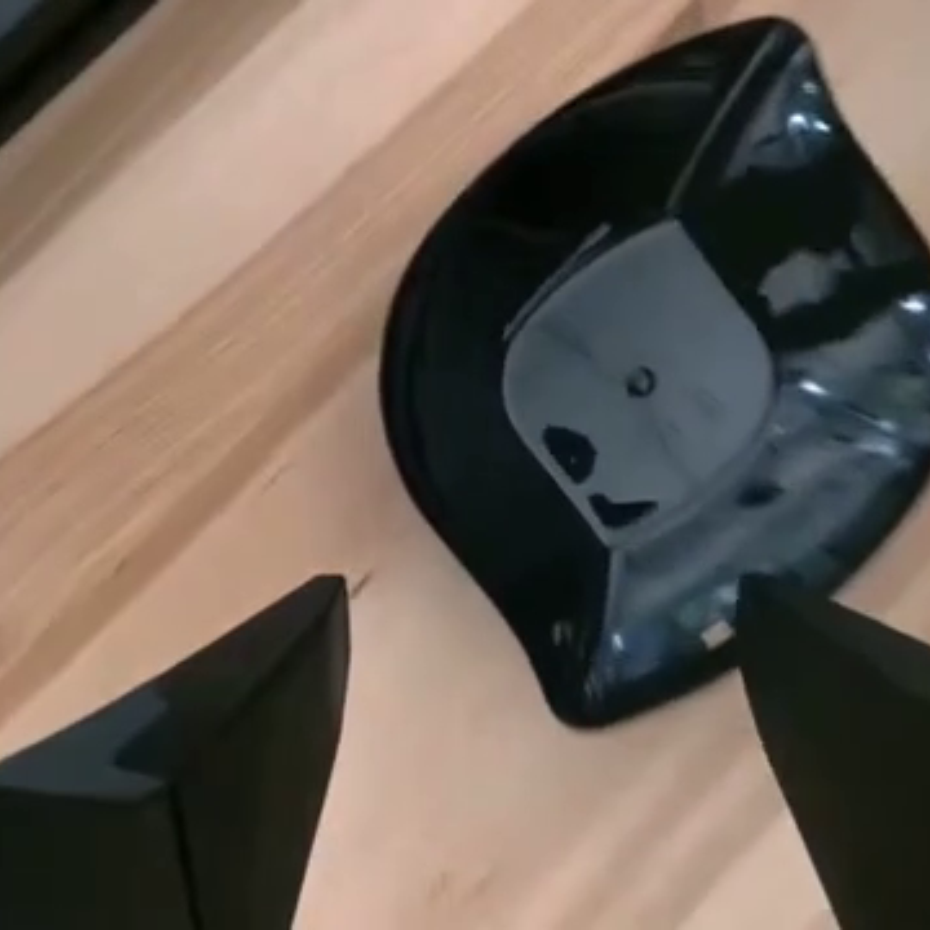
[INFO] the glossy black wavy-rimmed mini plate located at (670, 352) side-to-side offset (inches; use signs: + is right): +0.9
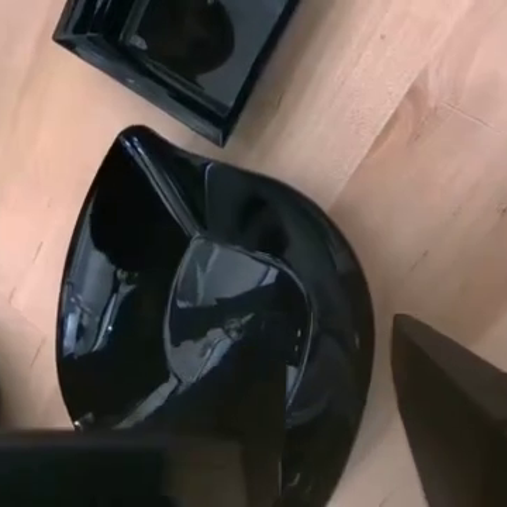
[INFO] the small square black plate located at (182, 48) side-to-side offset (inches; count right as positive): -1.6
